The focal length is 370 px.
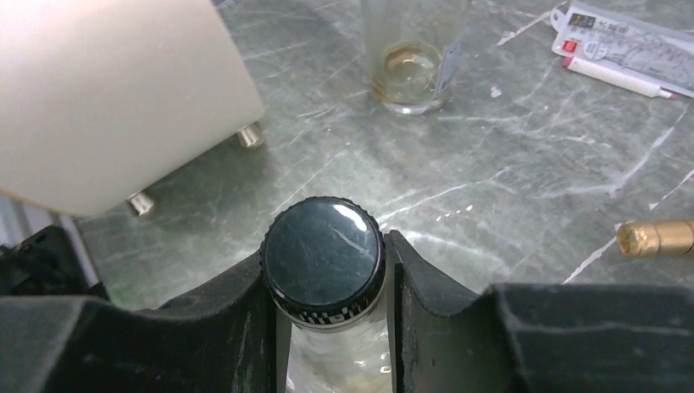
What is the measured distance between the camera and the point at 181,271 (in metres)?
0.352

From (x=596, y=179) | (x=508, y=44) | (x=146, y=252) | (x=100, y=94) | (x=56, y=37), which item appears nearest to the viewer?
(x=56, y=37)

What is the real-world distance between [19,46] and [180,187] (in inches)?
8.22

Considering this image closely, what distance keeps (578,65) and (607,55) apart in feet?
0.123

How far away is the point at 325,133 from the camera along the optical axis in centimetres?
38.8

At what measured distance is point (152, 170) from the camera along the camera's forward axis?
0.306 meters

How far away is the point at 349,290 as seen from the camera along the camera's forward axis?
0.088m

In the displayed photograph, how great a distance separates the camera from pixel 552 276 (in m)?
0.312

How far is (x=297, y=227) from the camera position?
98mm

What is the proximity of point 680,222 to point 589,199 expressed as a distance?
0.069 m

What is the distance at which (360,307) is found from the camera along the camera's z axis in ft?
0.301

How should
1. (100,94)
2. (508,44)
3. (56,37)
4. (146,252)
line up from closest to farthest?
1. (56,37)
2. (100,94)
3. (146,252)
4. (508,44)

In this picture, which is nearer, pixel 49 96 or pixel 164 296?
pixel 49 96

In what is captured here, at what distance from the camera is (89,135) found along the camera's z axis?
0.768 feet

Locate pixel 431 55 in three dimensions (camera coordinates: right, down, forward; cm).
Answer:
(7.3, -12.1, 31.2)

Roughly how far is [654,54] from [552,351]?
19.26 inches

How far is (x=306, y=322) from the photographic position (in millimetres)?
93

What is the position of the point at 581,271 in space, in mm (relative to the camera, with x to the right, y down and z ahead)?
(203, 65, 311)

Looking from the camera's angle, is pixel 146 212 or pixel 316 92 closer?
pixel 146 212

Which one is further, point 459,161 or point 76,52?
point 459,161

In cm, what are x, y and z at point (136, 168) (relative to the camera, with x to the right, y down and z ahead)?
(-16.2, -2.2, 28.6)

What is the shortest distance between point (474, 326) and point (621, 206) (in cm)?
37.0

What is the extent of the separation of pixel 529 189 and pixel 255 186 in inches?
10.52
